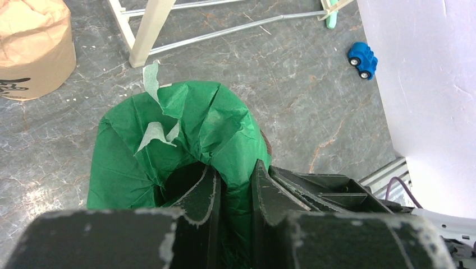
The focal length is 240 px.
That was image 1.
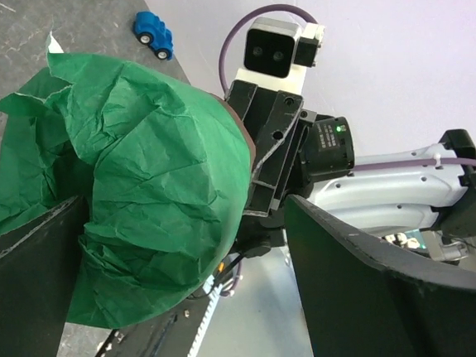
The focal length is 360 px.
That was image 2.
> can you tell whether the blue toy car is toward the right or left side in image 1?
right
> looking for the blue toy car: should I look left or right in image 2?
left
